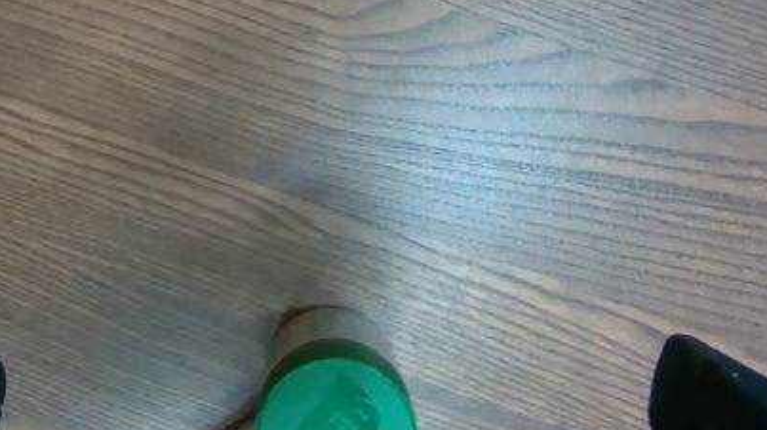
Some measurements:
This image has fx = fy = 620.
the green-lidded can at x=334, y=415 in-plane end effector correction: 0.5 inches right, 5.0 inches down.
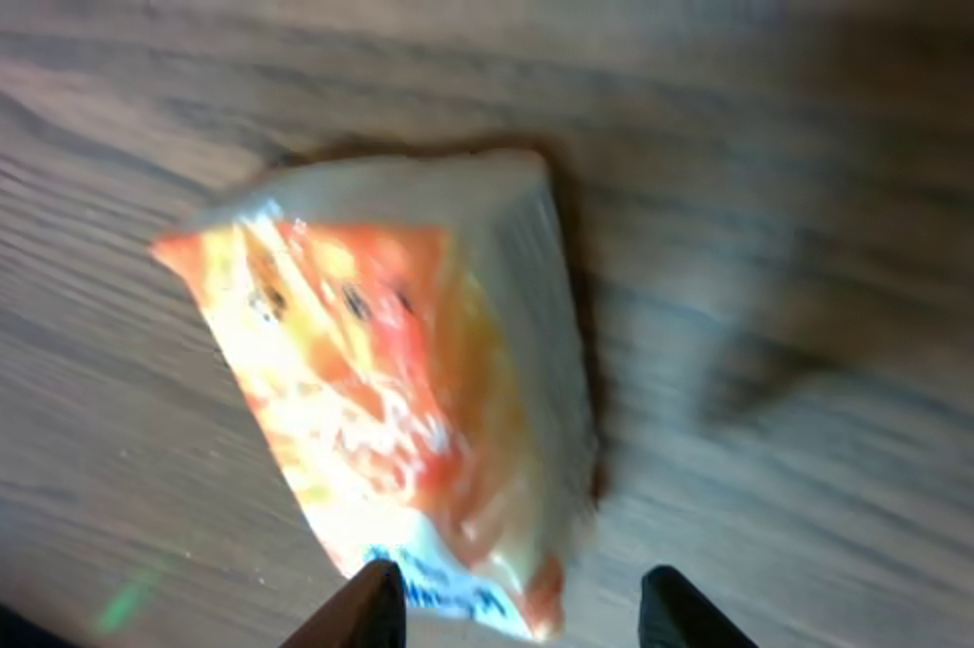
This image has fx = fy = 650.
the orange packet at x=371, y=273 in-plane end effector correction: 0.7 inches left, 1.9 inches up.
